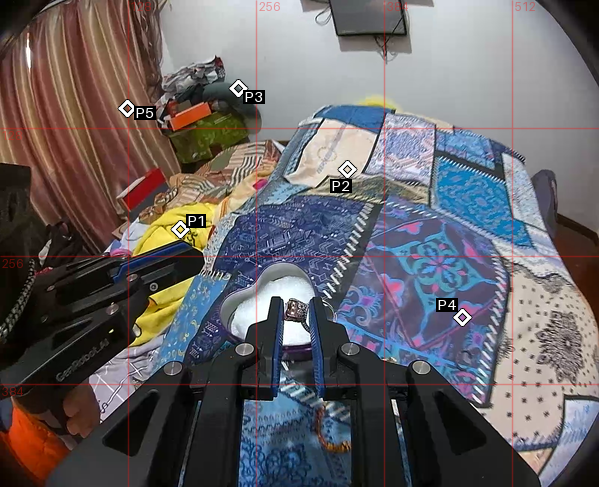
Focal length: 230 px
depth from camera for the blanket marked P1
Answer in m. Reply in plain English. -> The blanket marked P1 has a depth from the camera of 0.487 meters.
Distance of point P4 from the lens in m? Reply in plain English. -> From the viewpoint of this photo, point P4 is 0.187 meters away.
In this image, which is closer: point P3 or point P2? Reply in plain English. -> From the camera's viewpoint, the closer of point P3 and point P2 is point P2.
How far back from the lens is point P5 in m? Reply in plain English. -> The distance from the camera to point P5 is 1.171 meters.
